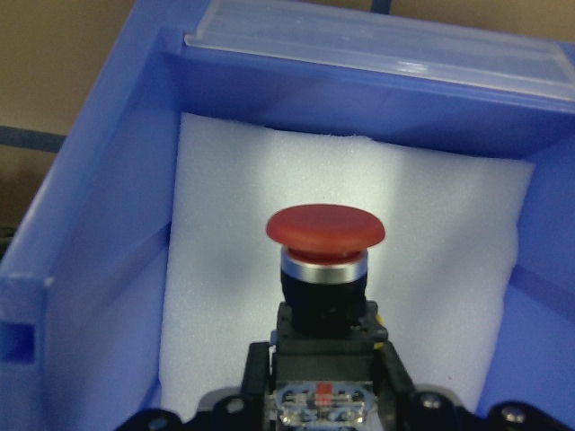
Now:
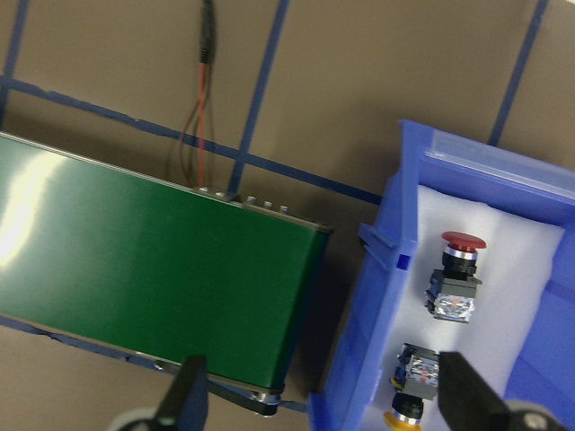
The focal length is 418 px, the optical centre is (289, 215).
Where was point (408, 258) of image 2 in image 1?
[30, 329]
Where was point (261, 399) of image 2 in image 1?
out of view
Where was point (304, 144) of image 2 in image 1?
[12, 77]
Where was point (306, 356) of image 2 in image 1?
out of view
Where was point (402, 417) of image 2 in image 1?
out of view
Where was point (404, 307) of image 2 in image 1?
hidden
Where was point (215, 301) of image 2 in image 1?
out of view
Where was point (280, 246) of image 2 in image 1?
out of view
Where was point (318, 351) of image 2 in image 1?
out of view
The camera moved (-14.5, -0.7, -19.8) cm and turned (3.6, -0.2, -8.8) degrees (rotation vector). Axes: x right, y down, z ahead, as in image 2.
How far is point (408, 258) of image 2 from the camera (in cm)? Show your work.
Same point in image 1: (30, 329)
Lens distortion: small
Without the rotation = (30, 329) rotated by (-3.6, 0.2, 8.8) degrees = (11, 316)
Disparity in x = 11 − 408 = -397 px
Pixels from centre = 11 − 289 = -278 px
Depth = (focal length × move right − pixels from centre × move ahead) / disparity = (418 × (-14.5) − (-278) × (-19.8)) / (-397) = (-6061 − 5504.4) / (-397) = -11565.4 / (-397) = 29.1 cm
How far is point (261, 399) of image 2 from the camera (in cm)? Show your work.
Same point in image 1: out of view, so can't triangulate
Estimated depth ≈ 37.5 cm
